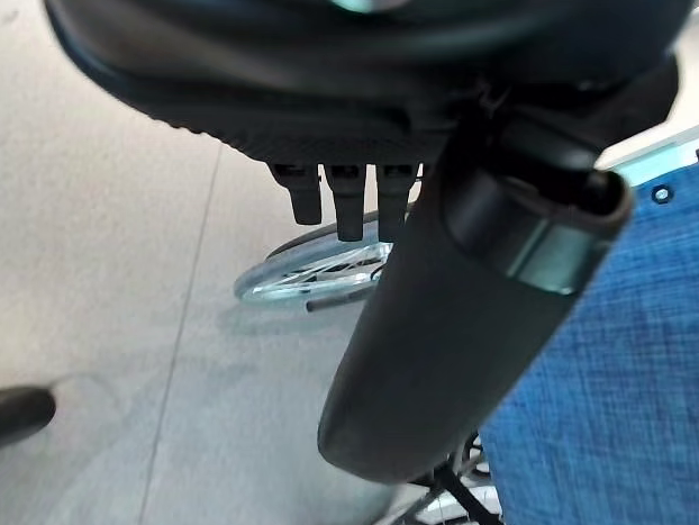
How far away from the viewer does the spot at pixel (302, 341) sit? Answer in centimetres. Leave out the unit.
68.1
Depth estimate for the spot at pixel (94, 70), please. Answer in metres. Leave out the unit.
0.057
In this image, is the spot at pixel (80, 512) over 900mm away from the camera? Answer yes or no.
No.
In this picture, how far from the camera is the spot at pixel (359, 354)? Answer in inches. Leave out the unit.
3.2
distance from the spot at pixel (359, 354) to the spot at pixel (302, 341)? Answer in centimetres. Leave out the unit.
62.3
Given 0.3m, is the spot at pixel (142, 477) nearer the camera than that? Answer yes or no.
No.
